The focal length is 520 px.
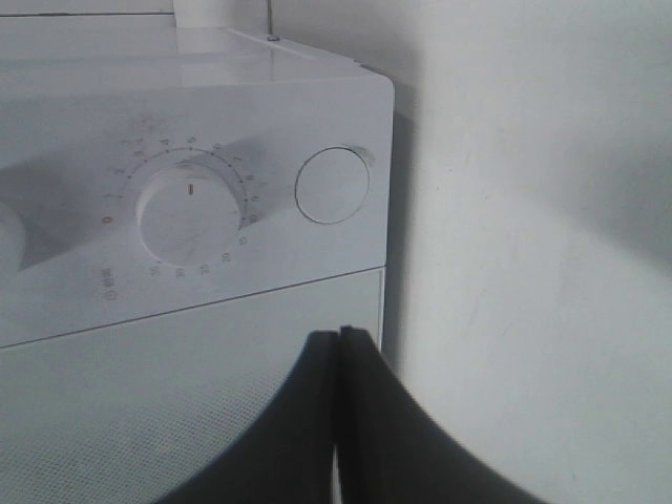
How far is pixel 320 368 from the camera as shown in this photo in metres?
0.096

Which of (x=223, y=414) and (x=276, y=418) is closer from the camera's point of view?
(x=276, y=418)

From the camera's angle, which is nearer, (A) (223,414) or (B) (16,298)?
(B) (16,298)

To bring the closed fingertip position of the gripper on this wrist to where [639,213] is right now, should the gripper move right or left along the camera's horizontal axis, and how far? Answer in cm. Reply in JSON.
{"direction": "right", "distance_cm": 8.1}

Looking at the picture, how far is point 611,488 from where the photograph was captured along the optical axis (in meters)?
0.164

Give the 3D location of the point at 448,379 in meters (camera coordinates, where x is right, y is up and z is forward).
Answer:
(0.053, -0.070, 0.249)

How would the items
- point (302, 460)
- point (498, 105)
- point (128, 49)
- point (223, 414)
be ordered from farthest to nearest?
point (128, 49), point (223, 414), point (498, 105), point (302, 460)

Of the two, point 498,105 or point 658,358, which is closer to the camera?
point 658,358

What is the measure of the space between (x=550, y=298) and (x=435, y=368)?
0.096 metres

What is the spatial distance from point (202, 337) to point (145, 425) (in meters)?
0.050

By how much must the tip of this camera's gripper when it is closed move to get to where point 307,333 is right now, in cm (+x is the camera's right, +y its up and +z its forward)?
(-1.4, -1.8, 13.6)

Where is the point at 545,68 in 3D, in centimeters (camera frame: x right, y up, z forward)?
(6.6, 5.1, 16.6)

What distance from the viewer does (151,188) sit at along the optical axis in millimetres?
191

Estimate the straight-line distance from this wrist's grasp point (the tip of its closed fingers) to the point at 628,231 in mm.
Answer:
90

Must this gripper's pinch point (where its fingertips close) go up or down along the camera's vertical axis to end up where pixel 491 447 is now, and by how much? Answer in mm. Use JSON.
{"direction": "down", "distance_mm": 60}

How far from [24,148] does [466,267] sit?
172 millimetres

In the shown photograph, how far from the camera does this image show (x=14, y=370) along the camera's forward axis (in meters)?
0.207

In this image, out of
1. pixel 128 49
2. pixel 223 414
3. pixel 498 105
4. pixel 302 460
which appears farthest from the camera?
pixel 128 49

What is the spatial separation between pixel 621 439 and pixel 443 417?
0.109m

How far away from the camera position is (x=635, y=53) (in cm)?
13.6

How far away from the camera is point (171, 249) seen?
0.641 feet

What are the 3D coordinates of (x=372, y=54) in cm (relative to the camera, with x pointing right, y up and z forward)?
(1.9, 9.3, 27.6)

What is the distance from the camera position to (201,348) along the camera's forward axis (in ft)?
0.776

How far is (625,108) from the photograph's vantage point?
0.141m

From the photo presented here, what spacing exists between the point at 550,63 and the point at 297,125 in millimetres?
96

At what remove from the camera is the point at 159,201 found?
0.188m

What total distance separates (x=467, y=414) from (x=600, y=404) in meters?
0.082
